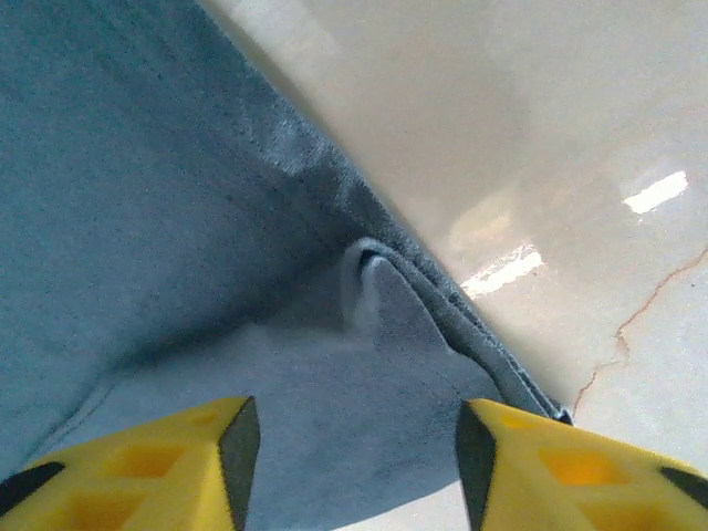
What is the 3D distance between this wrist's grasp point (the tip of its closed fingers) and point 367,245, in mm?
43

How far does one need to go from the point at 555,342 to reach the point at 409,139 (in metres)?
0.074

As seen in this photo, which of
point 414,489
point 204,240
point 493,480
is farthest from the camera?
point 414,489

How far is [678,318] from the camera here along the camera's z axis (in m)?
0.116

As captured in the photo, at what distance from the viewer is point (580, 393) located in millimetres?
136

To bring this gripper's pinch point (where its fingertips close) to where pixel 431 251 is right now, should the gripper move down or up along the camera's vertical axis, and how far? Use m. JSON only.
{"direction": "up", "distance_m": 0.037}

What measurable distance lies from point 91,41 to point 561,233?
116mm

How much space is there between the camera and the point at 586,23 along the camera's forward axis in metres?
0.081

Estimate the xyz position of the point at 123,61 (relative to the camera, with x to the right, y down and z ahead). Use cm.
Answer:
(-5.0, -4.5, 9.5)

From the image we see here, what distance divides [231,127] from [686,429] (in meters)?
0.165

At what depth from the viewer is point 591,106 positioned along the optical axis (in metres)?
0.089

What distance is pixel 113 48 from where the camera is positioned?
0.307 ft

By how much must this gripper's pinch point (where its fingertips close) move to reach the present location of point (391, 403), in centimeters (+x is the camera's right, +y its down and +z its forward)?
(1.2, 1.4, 5.5)

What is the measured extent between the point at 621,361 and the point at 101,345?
16.7cm

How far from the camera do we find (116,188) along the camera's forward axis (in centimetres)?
11.3

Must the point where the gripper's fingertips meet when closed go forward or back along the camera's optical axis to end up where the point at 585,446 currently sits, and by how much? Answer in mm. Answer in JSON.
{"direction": "back", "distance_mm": 24}

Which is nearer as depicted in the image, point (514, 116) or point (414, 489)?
point (514, 116)

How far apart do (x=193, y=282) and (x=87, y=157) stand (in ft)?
0.140

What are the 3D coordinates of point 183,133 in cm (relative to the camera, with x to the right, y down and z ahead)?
(-4.0, -3.1, 10.3)

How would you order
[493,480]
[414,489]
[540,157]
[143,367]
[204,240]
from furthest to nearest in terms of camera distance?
1. [414,489]
2. [143,367]
3. [204,240]
4. [540,157]
5. [493,480]

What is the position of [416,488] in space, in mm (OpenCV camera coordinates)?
(26, 90, 175)

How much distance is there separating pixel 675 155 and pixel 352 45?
2.86 inches

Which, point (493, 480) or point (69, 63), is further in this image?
point (69, 63)

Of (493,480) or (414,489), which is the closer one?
(493,480)

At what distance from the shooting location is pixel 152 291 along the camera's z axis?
13.2 centimetres

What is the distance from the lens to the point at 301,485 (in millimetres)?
185

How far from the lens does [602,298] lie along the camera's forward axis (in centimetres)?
11.5
